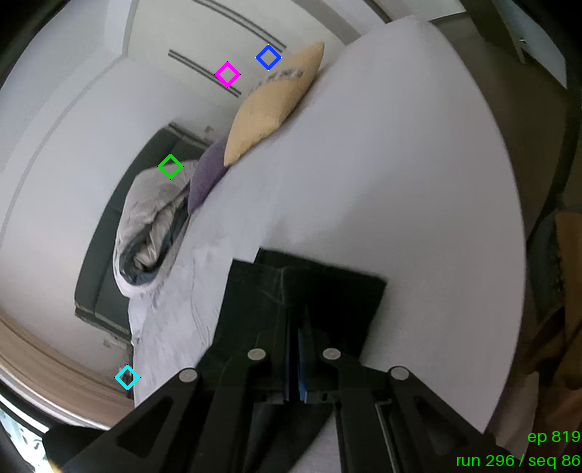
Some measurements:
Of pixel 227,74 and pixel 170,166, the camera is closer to pixel 170,166.
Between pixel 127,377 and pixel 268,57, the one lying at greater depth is pixel 268,57.
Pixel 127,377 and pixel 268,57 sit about 138in from each other.
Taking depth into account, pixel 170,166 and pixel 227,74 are 61in apart.
